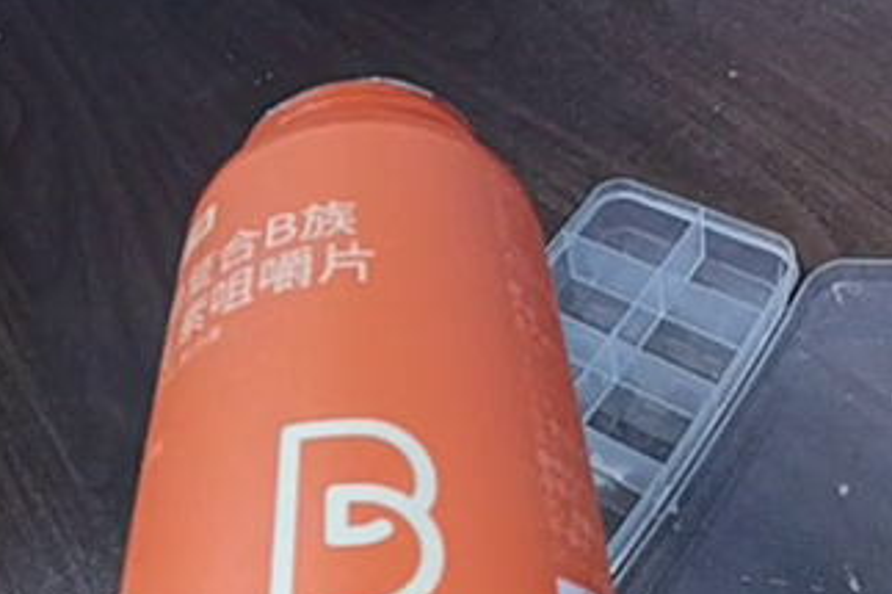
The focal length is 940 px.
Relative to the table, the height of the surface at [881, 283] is 1.6 centimeters.
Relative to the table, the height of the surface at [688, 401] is 1.6 centimeters.
